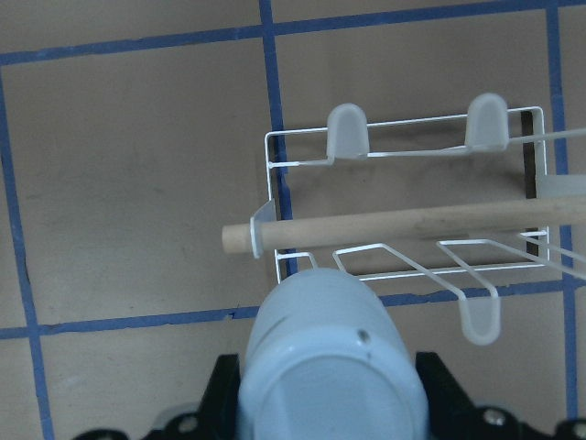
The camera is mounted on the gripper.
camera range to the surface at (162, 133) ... 0.366 meters
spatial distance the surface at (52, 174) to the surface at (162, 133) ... 0.104 meters
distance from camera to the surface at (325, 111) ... 0.361 meters
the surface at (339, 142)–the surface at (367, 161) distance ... 0.162 meters
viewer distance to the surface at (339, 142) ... 0.207 meters
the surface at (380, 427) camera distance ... 0.135 meters
